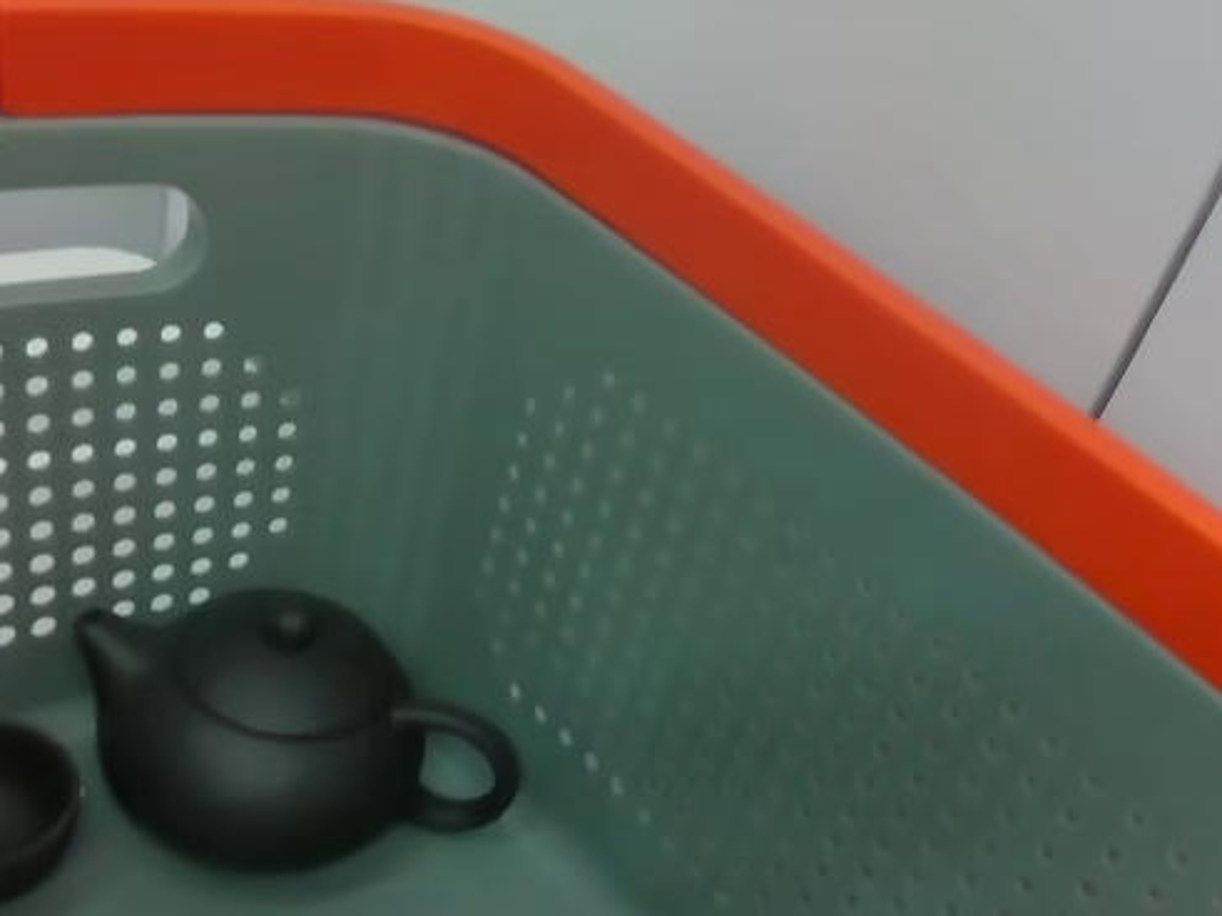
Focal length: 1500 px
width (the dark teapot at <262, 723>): 10 cm
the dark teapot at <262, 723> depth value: 39 cm
